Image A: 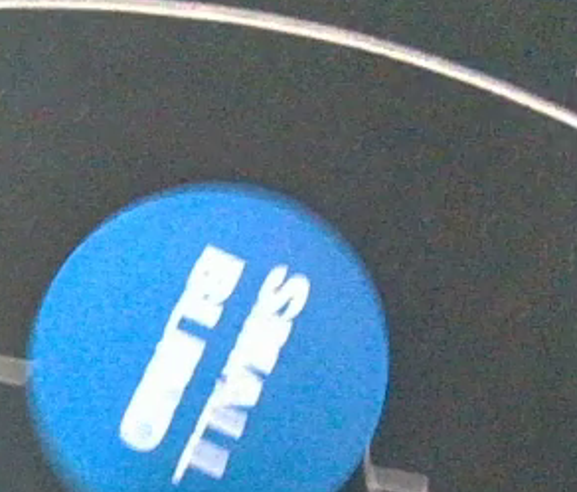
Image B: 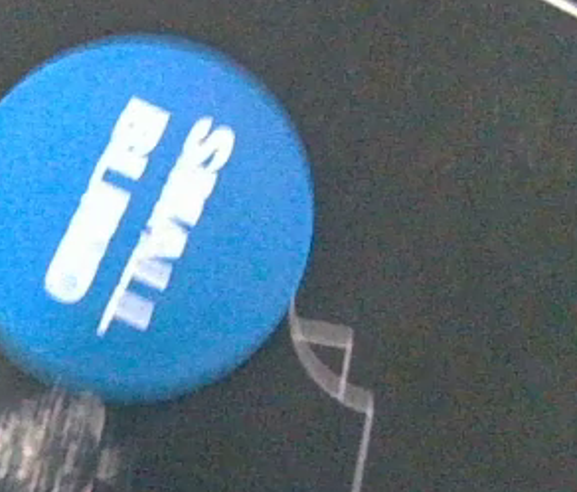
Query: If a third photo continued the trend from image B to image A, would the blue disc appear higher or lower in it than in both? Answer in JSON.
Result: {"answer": "lower"}
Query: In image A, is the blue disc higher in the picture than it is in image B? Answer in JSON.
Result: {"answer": "no"}
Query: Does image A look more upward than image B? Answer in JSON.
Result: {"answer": "yes"}
